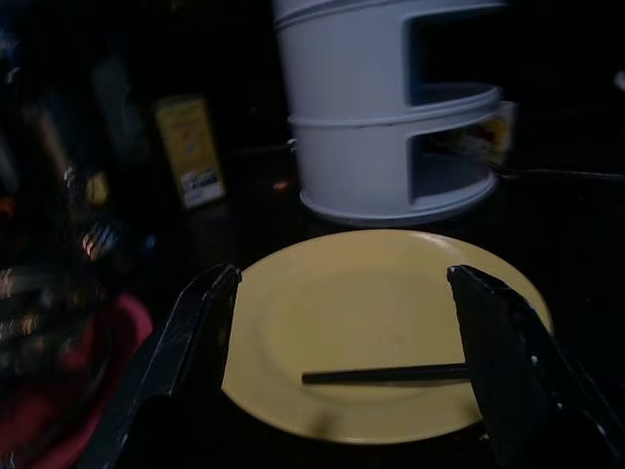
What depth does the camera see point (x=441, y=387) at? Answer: About 20.7 cm.
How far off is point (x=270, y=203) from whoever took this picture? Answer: About 53.1 cm.
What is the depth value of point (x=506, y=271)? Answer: About 27.4 cm.
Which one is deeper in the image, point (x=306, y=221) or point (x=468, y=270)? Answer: Point (x=306, y=221).
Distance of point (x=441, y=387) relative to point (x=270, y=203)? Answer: About 36.7 cm.
